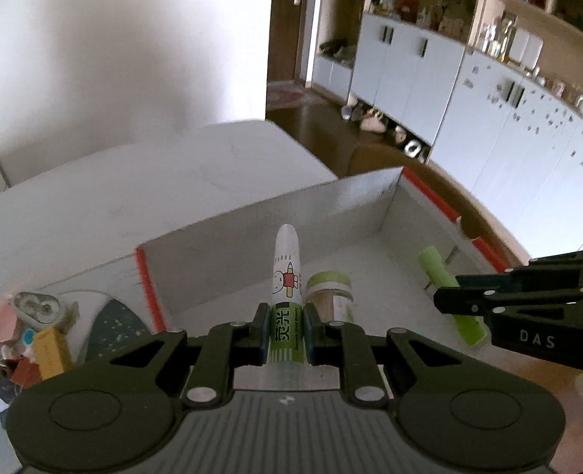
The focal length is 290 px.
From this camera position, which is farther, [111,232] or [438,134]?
[438,134]

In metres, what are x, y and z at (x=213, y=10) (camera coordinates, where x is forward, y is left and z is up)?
(0.800, 0.297, 0.875)

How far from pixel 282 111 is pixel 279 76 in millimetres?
747

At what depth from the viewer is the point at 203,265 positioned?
0.232 m

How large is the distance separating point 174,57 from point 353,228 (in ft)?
3.415

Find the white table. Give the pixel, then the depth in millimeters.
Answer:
(155,178), 385 millimeters

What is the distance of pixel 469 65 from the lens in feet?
3.997

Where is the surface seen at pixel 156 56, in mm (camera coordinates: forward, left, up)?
(833, 515, 699)

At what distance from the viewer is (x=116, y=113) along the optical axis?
0.907m

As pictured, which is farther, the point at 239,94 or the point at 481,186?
the point at 481,186

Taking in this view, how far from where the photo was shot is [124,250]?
0.290 metres

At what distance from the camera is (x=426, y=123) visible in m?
1.707

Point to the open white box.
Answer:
[274,220]

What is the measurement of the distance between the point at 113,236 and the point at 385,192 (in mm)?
326

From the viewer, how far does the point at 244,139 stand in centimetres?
48.5

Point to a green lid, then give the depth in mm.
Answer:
(329, 279), 251 mm

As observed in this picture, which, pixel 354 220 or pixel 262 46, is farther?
pixel 262 46

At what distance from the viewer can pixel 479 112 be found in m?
1.314

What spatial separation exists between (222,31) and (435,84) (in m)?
1.377

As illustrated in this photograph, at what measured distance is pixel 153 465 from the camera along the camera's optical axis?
3.4cm
